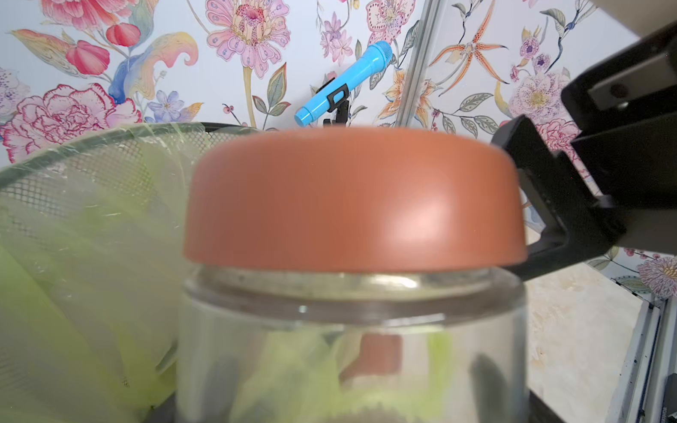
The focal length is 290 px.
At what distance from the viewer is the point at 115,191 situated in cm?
24.0

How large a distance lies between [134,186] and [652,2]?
31.1cm

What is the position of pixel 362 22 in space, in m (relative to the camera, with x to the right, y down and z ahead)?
(0.054, -0.395, 0.645)

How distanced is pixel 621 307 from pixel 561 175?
2.051ft

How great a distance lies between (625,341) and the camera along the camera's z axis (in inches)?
18.23

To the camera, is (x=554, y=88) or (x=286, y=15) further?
(x=554, y=88)

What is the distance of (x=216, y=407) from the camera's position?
0.06 meters

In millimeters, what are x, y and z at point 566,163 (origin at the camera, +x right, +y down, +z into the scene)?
(91, -18, 111)

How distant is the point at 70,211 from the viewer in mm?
217

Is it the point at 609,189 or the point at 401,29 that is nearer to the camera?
the point at 609,189

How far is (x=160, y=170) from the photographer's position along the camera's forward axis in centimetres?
25.6

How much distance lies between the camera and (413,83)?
2.787 ft

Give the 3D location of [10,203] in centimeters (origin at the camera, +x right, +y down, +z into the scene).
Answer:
(-20.2, -0.4, 18.8)

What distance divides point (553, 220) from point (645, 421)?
521mm

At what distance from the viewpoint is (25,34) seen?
35.7 centimetres

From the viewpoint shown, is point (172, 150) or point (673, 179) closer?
point (673, 179)

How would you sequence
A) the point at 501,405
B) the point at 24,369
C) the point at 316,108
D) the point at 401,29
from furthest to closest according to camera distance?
1. the point at 401,29
2. the point at 316,108
3. the point at 24,369
4. the point at 501,405

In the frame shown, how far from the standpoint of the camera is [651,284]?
1.877 feet

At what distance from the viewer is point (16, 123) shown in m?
0.39

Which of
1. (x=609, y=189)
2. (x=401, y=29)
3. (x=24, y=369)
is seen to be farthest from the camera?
(x=401, y=29)

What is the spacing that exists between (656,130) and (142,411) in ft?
1.39

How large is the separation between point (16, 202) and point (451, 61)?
843 millimetres

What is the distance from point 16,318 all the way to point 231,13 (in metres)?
0.47
